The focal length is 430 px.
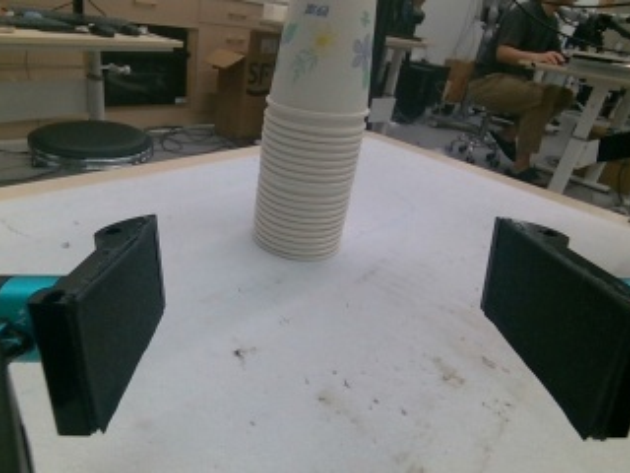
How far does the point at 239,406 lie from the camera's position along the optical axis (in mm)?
197

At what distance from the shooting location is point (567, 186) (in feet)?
9.53

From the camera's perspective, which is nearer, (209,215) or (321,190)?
(321,190)

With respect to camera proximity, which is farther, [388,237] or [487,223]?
[487,223]

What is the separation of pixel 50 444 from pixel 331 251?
0.22 metres

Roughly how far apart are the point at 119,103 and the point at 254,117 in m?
0.82

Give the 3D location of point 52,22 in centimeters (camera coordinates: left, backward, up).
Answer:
(85.4, -132.2, 69.5)

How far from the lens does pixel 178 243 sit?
31.4 cm

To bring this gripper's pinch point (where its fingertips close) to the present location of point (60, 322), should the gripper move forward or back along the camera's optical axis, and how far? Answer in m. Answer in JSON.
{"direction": "back", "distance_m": 0.050}

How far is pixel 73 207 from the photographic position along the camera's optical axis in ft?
1.09

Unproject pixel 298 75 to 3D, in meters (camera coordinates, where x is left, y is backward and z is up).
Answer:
(0.011, -0.269, 0.101)

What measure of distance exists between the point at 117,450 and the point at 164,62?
2.79 m

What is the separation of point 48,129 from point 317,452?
124.2 cm

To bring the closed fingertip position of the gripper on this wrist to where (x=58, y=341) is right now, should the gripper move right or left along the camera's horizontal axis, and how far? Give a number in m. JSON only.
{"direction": "left", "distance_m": 0.042}

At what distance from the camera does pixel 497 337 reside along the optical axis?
11.10 inches

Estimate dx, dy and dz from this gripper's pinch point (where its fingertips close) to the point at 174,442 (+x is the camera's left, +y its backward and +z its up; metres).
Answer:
(0.061, -0.061, -0.079)

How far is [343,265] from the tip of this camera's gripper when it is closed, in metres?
0.22

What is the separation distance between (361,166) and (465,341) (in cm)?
32.7

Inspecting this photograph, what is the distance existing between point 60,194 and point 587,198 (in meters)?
3.05

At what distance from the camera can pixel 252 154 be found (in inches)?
20.67

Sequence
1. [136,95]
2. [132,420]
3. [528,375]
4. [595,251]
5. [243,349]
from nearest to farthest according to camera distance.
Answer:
[132,420]
[243,349]
[528,375]
[595,251]
[136,95]

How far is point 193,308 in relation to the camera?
25.3cm

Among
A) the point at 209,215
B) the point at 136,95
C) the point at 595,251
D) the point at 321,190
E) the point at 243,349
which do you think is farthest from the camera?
the point at 136,95

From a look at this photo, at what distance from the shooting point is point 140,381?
19.9cm

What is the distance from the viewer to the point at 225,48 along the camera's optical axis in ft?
9.08

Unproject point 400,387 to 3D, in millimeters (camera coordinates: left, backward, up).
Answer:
(-45, -228, -79)

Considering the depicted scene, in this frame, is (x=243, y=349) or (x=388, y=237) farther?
(x=388, y=237)
